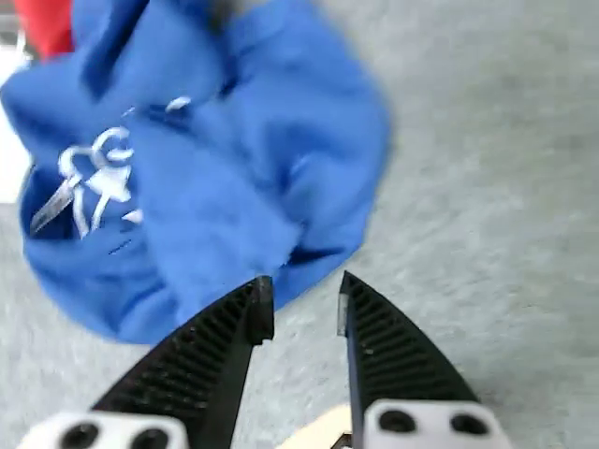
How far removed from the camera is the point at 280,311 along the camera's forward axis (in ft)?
0.906

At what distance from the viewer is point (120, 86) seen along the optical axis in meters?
0.245

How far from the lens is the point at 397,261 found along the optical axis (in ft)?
0.858

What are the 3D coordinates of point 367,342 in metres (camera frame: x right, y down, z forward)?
(0.019, 0.029, 0.099)

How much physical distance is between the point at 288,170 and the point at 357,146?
0.141 feet

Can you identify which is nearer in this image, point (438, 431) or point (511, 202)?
point (438, 431)

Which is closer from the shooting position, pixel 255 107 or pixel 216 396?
pixel 216 396

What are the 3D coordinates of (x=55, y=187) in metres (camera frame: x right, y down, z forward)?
(-0.148, -0.021, 0.273)

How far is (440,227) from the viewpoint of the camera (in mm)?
255

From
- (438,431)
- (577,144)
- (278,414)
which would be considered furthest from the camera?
(278,414)

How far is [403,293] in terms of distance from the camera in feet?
0.868

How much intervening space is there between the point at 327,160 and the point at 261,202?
0.047 metres

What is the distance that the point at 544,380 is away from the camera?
265 mm

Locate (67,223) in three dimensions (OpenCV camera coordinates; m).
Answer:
(-0.143, 0.002, 0.277)

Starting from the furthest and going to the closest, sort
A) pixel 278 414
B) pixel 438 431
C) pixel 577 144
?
pixel 278 414 > pixel 577 144 > pixel 438 431

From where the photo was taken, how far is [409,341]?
0.099 metres

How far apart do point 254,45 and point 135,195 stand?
0.117 meters

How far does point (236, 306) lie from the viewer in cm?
11.8

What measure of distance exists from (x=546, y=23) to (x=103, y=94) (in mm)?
249

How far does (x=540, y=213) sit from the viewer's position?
247mm

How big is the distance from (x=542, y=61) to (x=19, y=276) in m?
0.352

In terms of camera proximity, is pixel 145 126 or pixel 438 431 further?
pixel 145 126

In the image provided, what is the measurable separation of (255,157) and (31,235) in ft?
0.498
